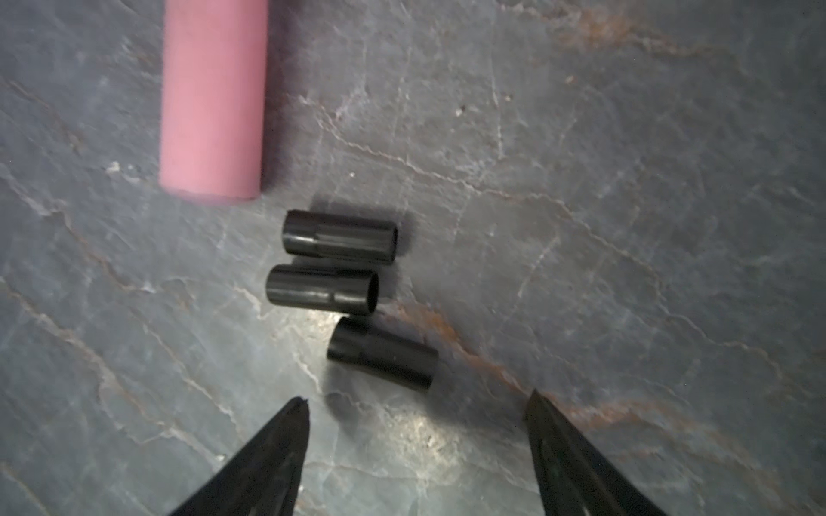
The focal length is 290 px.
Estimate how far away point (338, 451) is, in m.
0.105
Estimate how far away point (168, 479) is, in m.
0.116
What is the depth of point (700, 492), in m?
0.091
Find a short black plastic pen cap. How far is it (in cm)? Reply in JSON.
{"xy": [383, 353], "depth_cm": 9.0}
